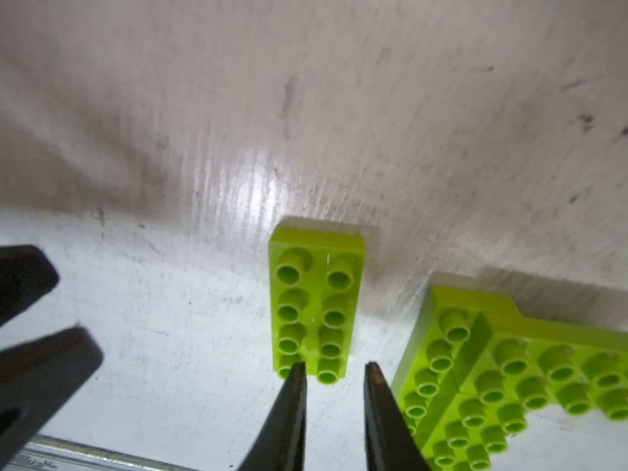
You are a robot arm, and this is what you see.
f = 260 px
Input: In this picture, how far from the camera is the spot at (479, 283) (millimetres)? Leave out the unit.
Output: 99
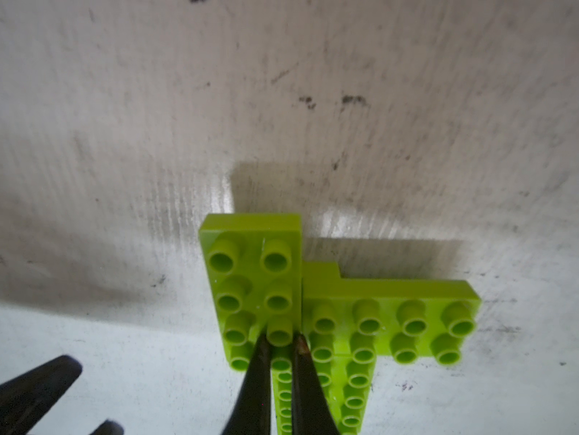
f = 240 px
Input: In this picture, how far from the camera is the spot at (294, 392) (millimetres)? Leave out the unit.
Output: 76
